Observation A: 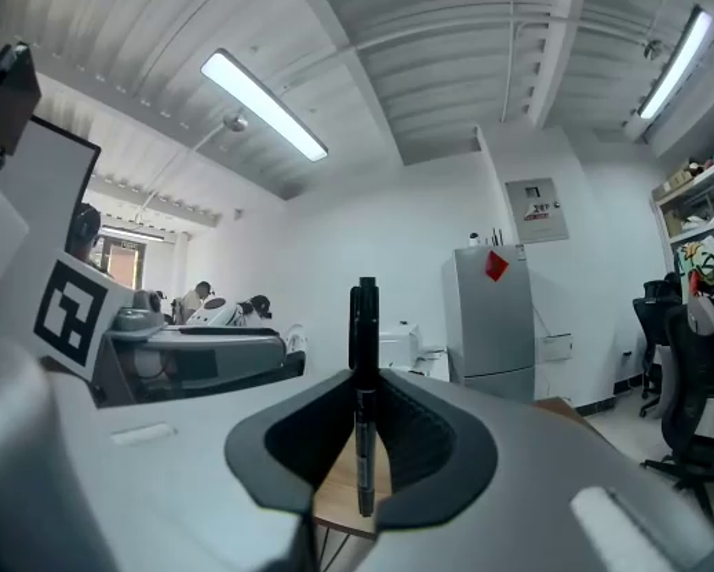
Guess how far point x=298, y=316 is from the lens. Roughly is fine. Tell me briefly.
The distance between the lens and point x=298, y=316 is 2.5 metres.
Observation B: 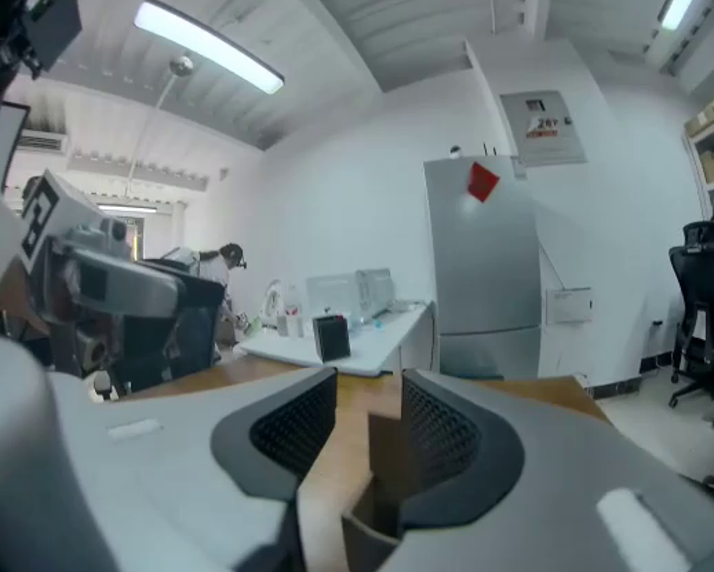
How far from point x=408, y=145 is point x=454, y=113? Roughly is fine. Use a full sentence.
Taking depth into account, point x=454, y=113 and point x=408, y=145 are 0.5 metres apart.
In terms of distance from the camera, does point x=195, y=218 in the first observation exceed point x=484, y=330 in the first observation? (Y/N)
Y
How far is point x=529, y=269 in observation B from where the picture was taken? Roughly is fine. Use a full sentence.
The distance between the lens and point x=529, y=269 in observation B is 0.8 metres.
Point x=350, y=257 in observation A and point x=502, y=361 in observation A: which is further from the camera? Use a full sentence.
Given point x=350, y=257 in observation A and point x=502, y=361 in observation A, the farther one from the lens is point x=350, y=257 in observation A.
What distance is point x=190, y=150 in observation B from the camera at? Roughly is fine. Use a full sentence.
The estimated depth of point x=190, y=150 in observation B from the camera is 2.2 metres.
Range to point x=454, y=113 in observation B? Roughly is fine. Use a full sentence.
The camera sees point x=454, y=113 in observation B at a depth of 1.2 metres.
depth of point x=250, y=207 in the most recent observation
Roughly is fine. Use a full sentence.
Point x=250, y=207 in the most recent observation sits 2.5 metres from the camera.
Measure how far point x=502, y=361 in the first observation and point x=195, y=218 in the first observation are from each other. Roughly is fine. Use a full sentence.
The segment joining point x=502, y=361 in the first observation and point x=195, y=218 in the first observation has a length of 4.6 metres.
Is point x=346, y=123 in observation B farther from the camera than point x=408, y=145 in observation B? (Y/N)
Y
